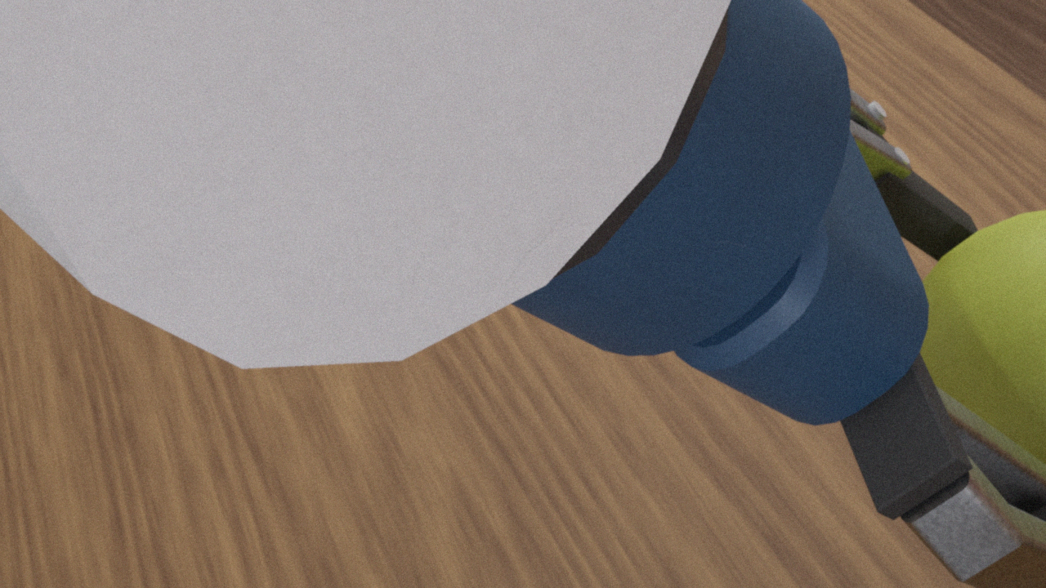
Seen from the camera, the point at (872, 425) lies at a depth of 31.8 centimeters.
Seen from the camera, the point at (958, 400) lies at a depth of 37.3 centimeters.
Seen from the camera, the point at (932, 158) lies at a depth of 67.0 centimeters.
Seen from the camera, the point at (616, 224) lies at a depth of 26.5 centimeters.
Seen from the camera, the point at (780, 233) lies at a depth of 28.7 centimeters.
